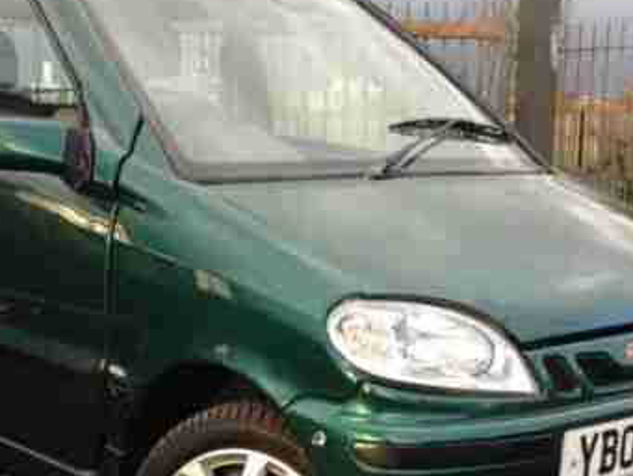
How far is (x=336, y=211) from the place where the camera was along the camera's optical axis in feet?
9.34

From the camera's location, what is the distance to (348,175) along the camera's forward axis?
122 inches

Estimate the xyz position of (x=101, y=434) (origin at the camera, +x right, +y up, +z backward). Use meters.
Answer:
(-0.53, -0.48, -3.01)

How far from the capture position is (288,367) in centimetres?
256

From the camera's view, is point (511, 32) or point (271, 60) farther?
point (511, 32)

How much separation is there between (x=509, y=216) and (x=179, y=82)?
2.91ft

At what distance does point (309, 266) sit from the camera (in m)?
2.61

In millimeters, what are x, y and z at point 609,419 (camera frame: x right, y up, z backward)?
(621, -384, -2653)

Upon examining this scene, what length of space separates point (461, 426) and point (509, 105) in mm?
7935

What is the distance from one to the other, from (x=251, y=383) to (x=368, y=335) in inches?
12.4

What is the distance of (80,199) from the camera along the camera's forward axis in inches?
119

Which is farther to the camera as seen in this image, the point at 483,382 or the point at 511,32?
the point at 511,32

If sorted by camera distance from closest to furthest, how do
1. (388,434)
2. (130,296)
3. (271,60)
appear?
(388,434), (130,296), (271,60)

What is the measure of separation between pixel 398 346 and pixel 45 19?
1383 millimetres

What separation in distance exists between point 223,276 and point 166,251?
0.61 ft

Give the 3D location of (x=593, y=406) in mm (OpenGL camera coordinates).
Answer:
(584, -356, -2647)

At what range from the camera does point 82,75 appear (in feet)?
10.2

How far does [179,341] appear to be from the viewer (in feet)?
9.09

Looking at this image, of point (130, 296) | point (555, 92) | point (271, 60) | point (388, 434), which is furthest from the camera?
point (555, 92)

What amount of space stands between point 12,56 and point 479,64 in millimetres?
7558

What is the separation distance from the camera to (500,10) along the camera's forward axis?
14728mm

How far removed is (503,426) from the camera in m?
2.50

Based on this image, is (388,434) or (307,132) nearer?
(388,434)
